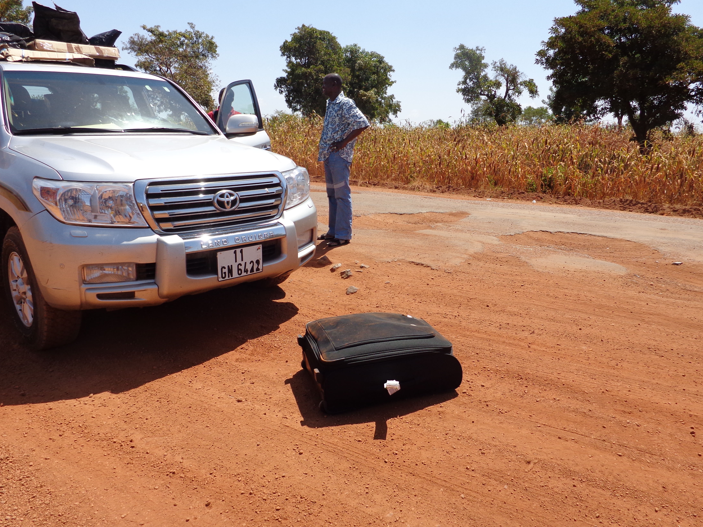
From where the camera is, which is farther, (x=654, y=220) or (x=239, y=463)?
(x=654, y=220)

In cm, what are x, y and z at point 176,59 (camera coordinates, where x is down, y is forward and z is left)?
(-1094, 2696, 936)

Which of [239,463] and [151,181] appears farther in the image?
[151,181]

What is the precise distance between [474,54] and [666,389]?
6773 cm

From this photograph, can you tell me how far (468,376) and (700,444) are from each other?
3.79 feet

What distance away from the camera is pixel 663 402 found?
2.77m

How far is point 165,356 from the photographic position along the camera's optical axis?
3.25 metres

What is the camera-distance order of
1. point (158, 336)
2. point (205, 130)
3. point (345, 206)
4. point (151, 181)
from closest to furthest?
point (151, 181) → point (158, 336) → point (205, 130) → point (345, 206)

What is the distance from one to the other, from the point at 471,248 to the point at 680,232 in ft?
9.60

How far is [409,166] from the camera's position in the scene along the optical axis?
1225 centimetres

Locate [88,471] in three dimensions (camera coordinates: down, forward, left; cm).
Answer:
(90, 220, 114)

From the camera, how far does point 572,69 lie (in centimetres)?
2077

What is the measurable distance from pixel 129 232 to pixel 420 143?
10747 mm

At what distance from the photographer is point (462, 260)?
530 centimetres

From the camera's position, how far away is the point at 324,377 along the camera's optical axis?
102 inches

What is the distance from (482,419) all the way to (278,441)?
104 cm

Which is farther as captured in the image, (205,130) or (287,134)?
(287,134)

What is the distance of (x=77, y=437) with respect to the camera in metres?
2.43

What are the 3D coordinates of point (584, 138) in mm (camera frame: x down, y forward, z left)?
(-2748, 11189, -5140)

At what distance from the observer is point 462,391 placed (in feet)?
9.49

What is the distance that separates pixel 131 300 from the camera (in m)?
2.90

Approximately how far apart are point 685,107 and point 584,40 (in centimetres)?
461

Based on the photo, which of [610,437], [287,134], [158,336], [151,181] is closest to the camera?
[610,437]
